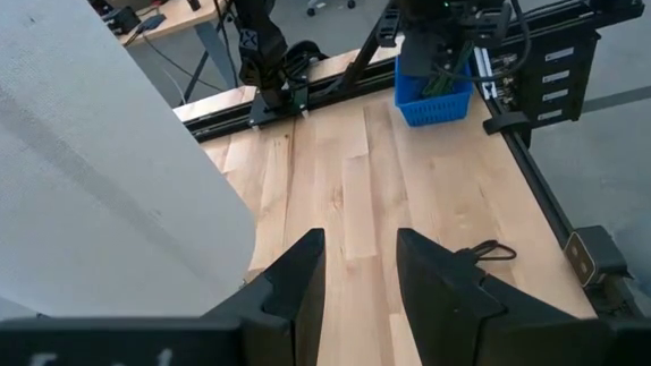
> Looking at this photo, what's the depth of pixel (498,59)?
672 millimeters.
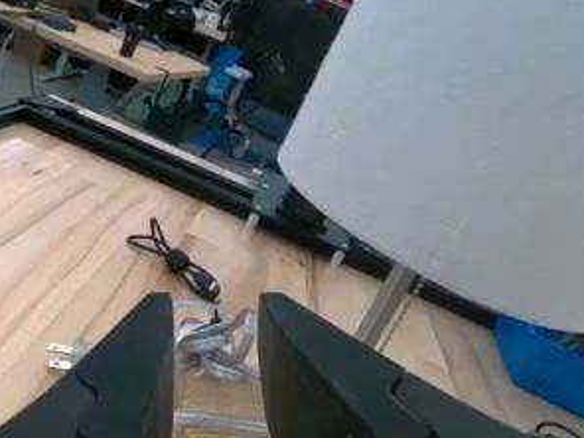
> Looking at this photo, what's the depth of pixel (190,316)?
509 millimeters.
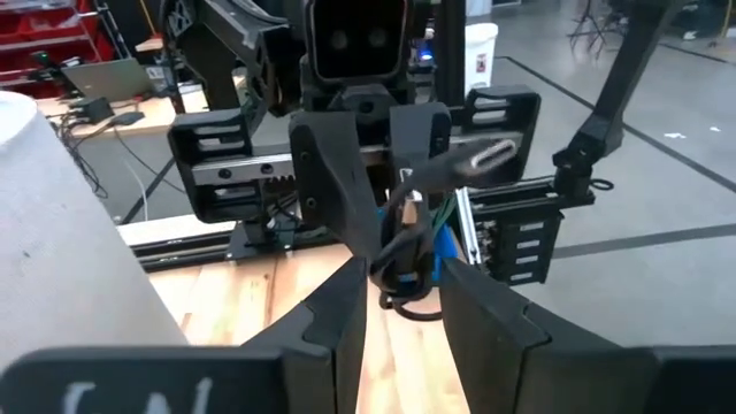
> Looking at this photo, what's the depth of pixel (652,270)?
1723 millimeters.
